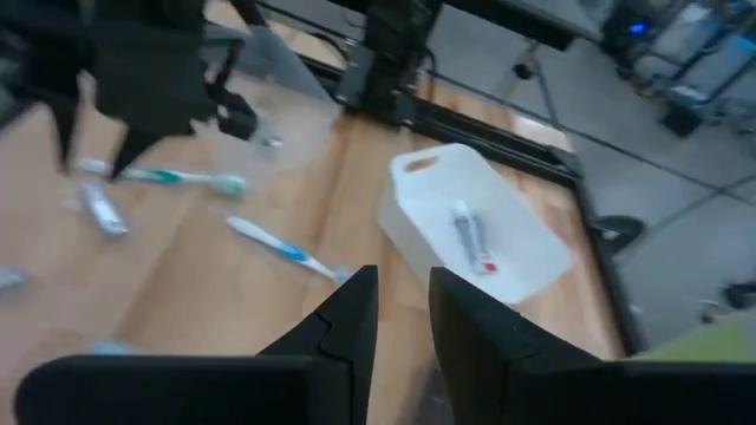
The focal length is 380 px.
Where is the white bin at column 473, row 231 left-right relative to the gripper fingers, and how far?
Answer:
Right 0.111 m
How far does the arm still need to advance before the fingertips are even with the white bin at column 473, row 231?
Answer:
0.344 m
